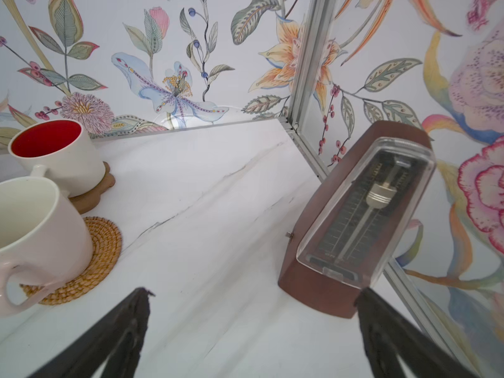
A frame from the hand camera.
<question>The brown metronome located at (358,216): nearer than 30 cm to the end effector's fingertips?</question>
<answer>yes</answer>
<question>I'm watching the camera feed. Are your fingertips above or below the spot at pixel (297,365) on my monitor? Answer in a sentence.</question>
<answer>In the camera image, the fingertips are above the spot at pixel (297,365).</answer>
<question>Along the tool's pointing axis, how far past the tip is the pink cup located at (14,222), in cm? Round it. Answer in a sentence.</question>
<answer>Along where the gripper points, the separation between its tips and the pink cup located at (14,222) is 12 cm.</answer>
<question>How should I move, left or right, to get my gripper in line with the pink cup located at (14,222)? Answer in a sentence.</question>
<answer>The side of the gripper that the pink cup located at (14,222) is on is the left.</answer>
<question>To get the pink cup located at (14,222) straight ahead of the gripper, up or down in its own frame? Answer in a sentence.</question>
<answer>To aim directly at the pink cup located at (14,222), the end effector must shift, in its own frame, down.</answer>
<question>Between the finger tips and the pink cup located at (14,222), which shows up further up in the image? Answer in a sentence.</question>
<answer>In the image, the pink cup located at (14,222) appears further up.</answer>
